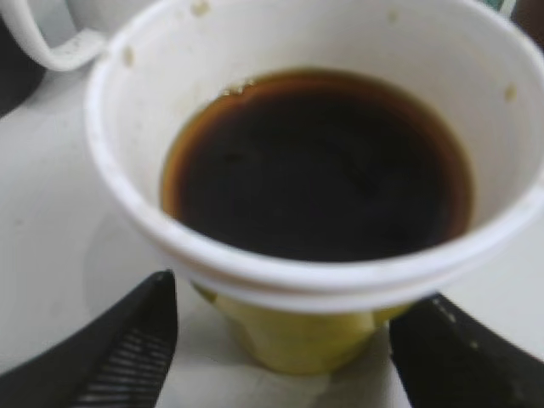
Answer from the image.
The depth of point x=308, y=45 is 9.8cm.
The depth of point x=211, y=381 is 11.7cm.
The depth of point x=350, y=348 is 9.9cm.
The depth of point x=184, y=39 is 9.0cm.
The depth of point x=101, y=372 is 7.4cm.
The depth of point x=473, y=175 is 7.9cm.
